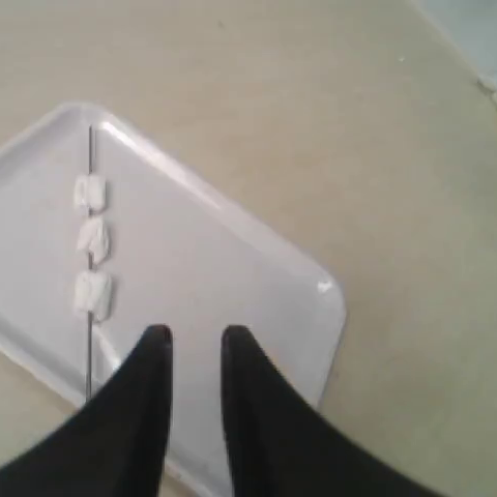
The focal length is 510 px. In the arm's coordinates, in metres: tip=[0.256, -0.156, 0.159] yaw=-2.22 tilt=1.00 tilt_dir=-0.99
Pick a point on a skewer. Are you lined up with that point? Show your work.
Skewer: at (89, 357)
Going straight down, the gripper lands at: (32, 457)
Offset right in the picture ≈ 0.023 m
Offset up in the picture ≈ 0.051 m
Picture right, in the arm's axes = (cos(yaw), sin(yaw)) = (cos(-2.22), sin(-2.22)) = (-0.605, -0.797)
Picture up, in the arm's axes = (-sin(yaw), cos(yaw)) = (0.797, -0.605)
Move = offset right · picture right + offset up · picture up = 0.023 · (-0.605, -0.797) + 0.051 · (0.797, -0.605) = (0.027, -0.049) m
New position = tip + move = (0.256, -0.156) + (0.027, -0.049) = (0.283, -0.205) m
Length of the move = √(0.027² + (-0.049)²) = 0.056 m
Lined up (within 0.02 m)? 0.056 ≥ 0.02, so no
